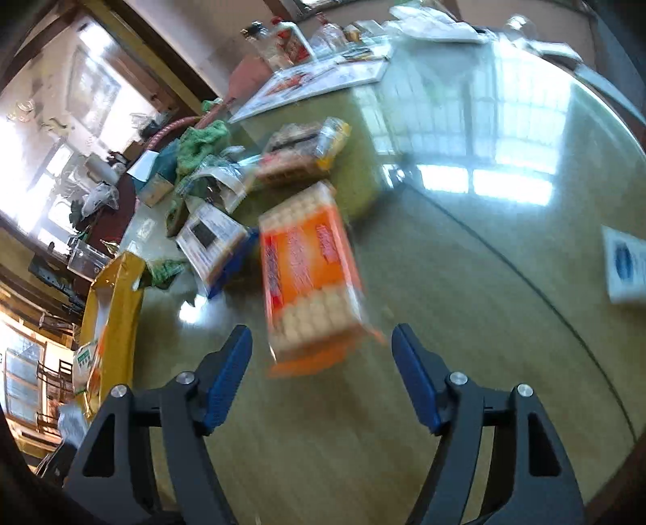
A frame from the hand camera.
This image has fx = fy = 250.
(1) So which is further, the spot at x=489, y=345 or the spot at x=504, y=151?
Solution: the spot at x=504, y=151
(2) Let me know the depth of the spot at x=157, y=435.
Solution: 19.2 centimetres
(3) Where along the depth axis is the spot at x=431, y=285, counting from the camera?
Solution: 15.1 centimetres
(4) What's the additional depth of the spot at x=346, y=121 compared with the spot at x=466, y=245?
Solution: 9.5 centimetres
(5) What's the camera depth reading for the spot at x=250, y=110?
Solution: 40.2 centimetres
